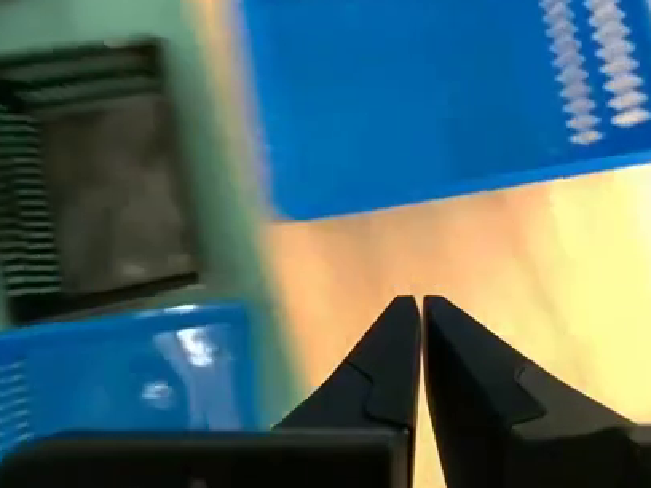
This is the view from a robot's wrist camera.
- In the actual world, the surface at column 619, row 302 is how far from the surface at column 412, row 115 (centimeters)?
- 24.7 cm
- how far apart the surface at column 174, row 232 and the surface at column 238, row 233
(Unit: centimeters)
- 4.2 cm
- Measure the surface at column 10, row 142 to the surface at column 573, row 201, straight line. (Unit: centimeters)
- 39.1 cm
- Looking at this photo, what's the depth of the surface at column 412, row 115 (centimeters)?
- 23.5 cm
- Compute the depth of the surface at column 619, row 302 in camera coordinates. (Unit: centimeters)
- 36.6 cm
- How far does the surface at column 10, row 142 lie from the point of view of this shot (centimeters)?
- 35.2 cm
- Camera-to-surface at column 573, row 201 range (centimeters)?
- 37.3 cm
